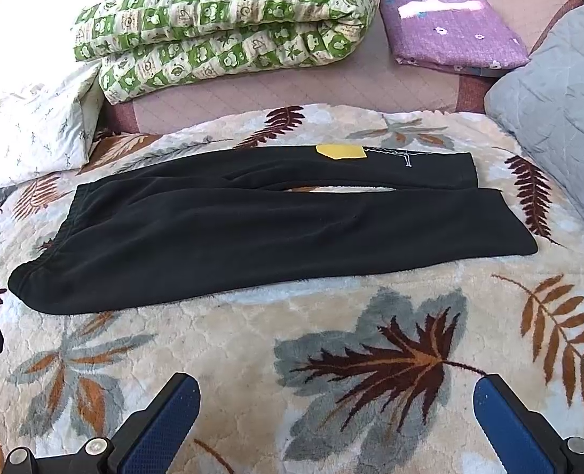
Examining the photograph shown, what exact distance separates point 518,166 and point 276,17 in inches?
16.05

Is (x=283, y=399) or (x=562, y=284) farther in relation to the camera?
(x=562, y=284)

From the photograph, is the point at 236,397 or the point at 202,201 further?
the point at 202,201

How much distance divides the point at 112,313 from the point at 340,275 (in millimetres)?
199

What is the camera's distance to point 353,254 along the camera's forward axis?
275 mm

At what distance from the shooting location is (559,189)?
0.338 meters

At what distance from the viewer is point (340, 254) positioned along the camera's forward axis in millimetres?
277

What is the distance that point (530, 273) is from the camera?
23.2cm

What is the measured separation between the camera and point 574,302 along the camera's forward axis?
19.9 centimetres

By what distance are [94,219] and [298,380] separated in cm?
32.7

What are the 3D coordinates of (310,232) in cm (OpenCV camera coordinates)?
(1.7, -0.4, 30.1)

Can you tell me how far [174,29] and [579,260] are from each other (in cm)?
61.1

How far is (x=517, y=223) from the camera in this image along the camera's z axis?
27.2 cm

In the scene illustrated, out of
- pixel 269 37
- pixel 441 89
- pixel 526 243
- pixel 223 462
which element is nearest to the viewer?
pixel 223 462

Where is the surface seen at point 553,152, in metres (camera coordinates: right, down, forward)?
(0.354, -0.134, 0.341)

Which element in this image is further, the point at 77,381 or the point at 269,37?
the point at 269,37

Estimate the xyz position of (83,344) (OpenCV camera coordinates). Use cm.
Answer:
(-18.0, 8.2, 22.7)

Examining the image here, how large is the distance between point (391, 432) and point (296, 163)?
0.316m

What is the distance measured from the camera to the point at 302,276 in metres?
0.261

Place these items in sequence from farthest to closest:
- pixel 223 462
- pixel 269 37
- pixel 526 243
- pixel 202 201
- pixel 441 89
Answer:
pixel 441 89 → pixel 269 37 → pixel 202 201 → pixel 526 243 → pixel 223 462

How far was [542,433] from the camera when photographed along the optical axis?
5.5 centimetres

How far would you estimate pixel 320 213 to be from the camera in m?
0.317

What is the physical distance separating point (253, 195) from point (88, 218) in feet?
0.723
